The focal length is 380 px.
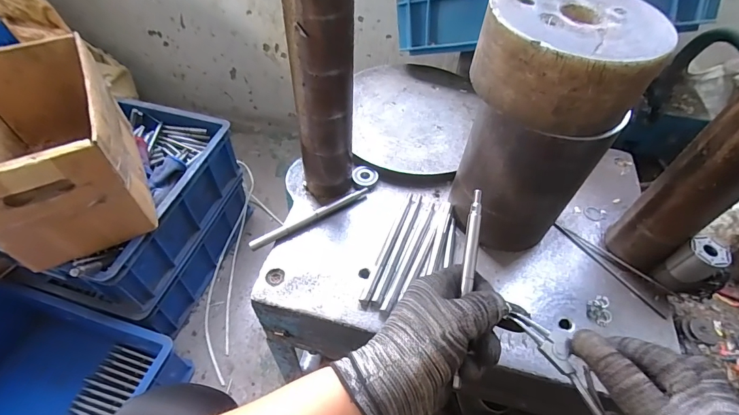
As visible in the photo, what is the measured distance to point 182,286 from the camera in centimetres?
82.4

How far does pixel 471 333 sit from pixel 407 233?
206mm

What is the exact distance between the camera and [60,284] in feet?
2.409

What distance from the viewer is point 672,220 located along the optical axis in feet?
1.315

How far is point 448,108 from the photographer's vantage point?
60.2 centimetres

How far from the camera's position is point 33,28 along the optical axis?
86.7cm

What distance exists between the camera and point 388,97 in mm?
614

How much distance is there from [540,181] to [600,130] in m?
0.068

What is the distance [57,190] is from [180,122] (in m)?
0.395

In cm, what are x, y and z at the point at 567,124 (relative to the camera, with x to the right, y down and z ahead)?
(16.3, -6.8, 31.4)

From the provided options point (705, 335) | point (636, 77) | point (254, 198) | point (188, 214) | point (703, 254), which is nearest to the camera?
point (636, 77)

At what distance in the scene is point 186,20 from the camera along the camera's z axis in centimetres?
105.6

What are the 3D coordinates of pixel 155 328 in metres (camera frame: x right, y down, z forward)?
(-0.429, 0.243, 0.762)

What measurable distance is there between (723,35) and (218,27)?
1084mm

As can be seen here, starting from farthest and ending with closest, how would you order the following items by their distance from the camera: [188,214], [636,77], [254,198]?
[254,198]
[188,214]
[636,77]

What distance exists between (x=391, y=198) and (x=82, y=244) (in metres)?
0.496

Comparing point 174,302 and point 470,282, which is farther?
point 174,302

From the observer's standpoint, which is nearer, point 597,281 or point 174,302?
point 597,281

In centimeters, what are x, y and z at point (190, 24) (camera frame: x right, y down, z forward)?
(-50.0, -51.1, 106.5)

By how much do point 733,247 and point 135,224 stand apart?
89.4 cm

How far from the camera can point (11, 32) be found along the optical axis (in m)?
0.813

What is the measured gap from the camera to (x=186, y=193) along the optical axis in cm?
72.4

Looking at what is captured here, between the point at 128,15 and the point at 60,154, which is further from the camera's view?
the point at 128,15
